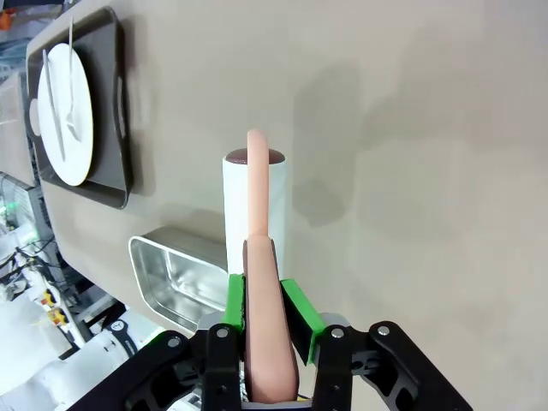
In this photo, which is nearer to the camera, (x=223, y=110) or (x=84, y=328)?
(x=223, y=110)

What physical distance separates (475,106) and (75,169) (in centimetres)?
57.7

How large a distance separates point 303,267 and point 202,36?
267 millimetres

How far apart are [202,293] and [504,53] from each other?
17.72 inches

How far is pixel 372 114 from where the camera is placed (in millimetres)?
235

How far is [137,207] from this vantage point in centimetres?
43.6

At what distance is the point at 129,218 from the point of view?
458 mm

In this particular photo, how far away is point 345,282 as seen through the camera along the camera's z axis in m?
0.307

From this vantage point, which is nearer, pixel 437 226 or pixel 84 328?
pixel 437 226

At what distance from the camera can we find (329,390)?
0.077 metres

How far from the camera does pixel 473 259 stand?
0.761 feet

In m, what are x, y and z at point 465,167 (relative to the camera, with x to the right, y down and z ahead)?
(0.151, -0.036, 0.212)

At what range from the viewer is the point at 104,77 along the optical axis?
366 mm

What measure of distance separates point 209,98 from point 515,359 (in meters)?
0.435

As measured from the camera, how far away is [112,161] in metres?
0.422

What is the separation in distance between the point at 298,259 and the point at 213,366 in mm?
243

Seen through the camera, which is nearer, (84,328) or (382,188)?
(382,188)

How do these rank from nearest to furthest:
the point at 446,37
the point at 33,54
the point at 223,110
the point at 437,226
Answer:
the point at 446,37 → the point at 437,226 → the point at 223,110 → the point at 33,54

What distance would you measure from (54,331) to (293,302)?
11.900 ft

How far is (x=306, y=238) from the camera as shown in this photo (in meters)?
0.310

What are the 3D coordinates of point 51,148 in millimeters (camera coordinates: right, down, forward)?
(-448, -129, 500)

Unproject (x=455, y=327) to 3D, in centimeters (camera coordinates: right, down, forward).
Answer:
(18.3, 11.6, 26.1)

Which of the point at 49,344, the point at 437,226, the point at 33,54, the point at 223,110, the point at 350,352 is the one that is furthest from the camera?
the point at 49,344
